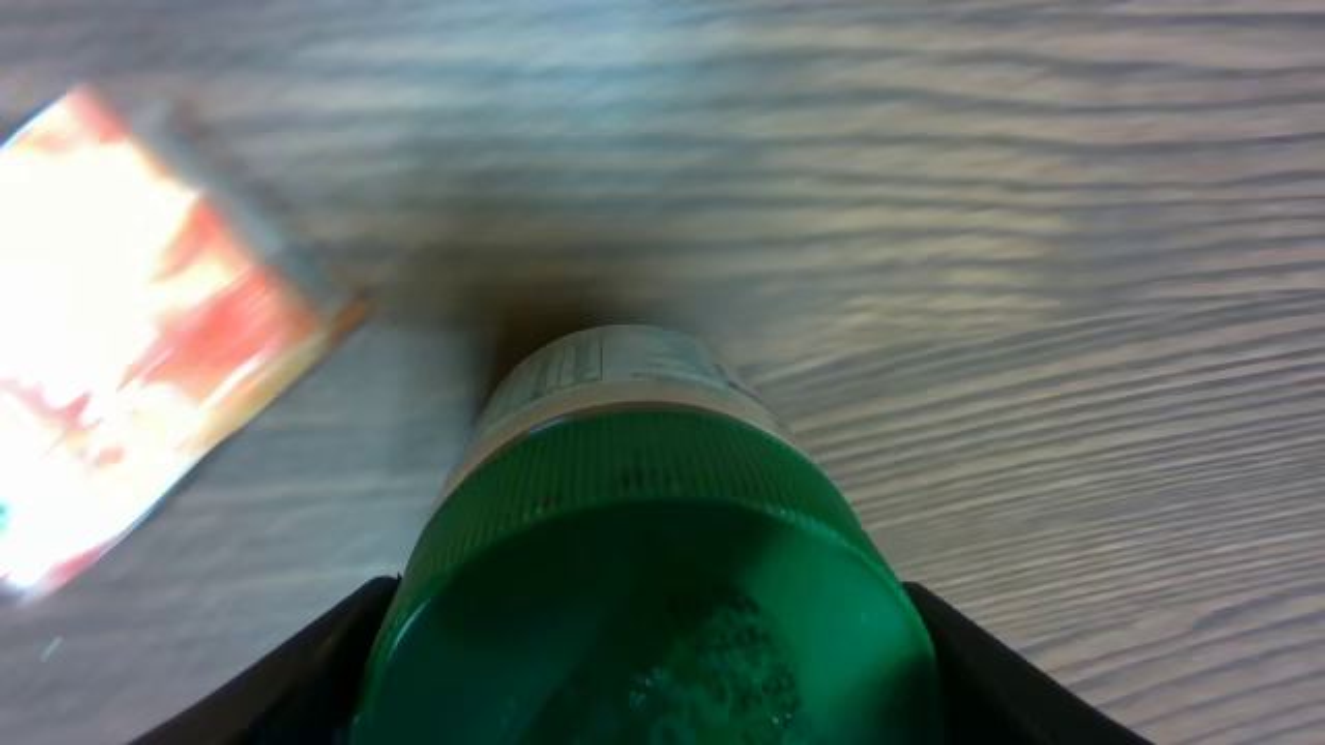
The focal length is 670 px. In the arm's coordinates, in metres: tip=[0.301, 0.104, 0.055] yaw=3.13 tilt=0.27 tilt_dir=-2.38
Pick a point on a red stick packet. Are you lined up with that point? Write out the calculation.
Red stick packet: at (168, 313)
Where the gripper would land: (654, 616)
Offset right in the picture ≈ -0.073 m
Offset up in the picture ≈ 0.039 m
Picture right, in the arm's axes = (cos(yaw), sin(yaw)) = (cos(3.13), sin(3.13)) = (-1.000, 0.012)
Picture up, in the arm's axes = (-sin(yaw), cos(yaw)) = (-0.012, -1.000)
Move = offset right * picture right + offset up * picture up = -0.073 * (-1.000, 0.012) + 0.039 * (-0.012, -1.000) = (0.073, -0.040) m
New position = tip + move = (0.301, 0.104) + (0.073, -0.040) = (0.374, 0.064) m
Length of the move = sqrt(0.073^2 + (-0.040)^2) = 0.083 m
Lined up (within 0.02 m)? 0.083 >= 0.02, so no
